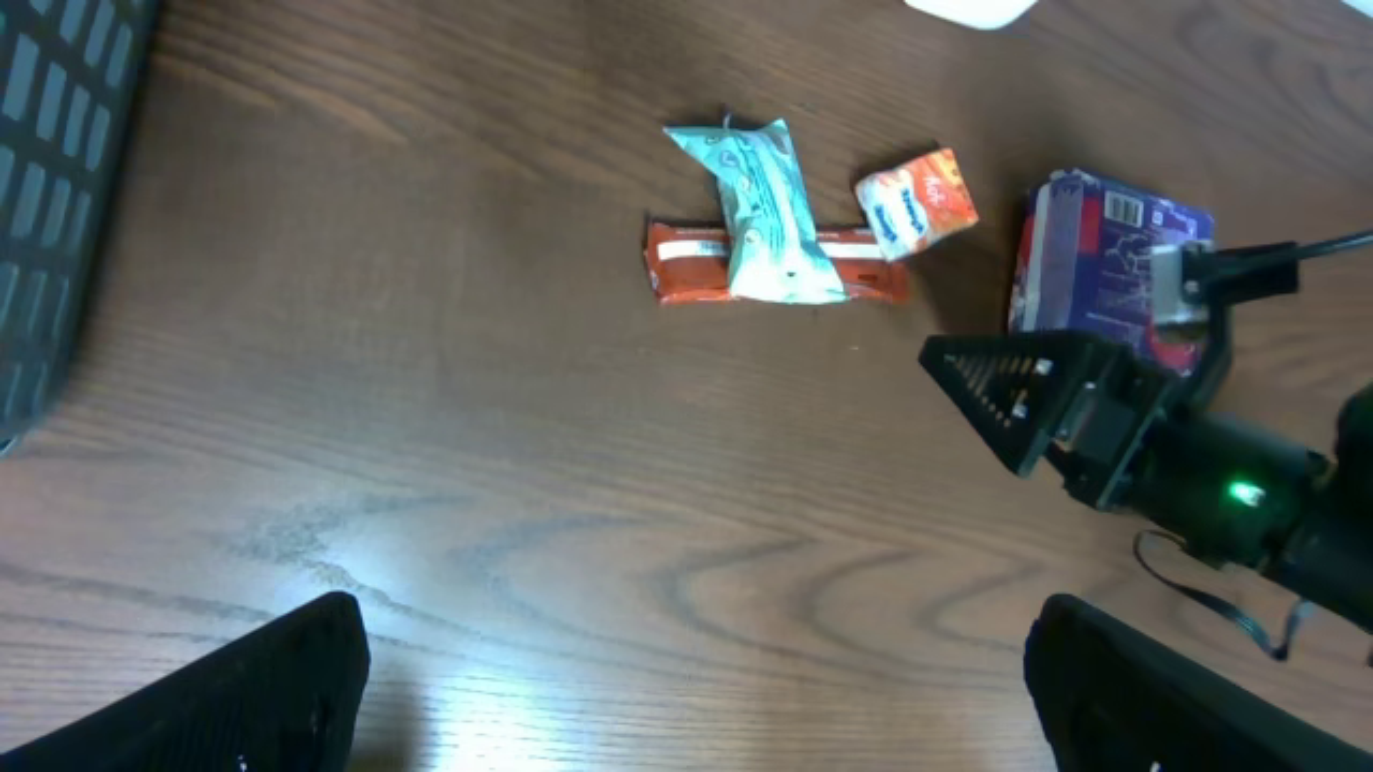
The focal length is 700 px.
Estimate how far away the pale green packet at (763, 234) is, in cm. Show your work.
Real size ≈ 10.6 cm
Edge pixels: (725, 126), (787, 302)
Size in pixels = √((787 - 725)² + (302 - 126)²) = 187 px
Depth = focal length × real size / size in pixels = 700 × 10.6 / 187 = 39.7 cm
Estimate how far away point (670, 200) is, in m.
0.419
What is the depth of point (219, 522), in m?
0.346
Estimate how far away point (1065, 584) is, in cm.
52.1
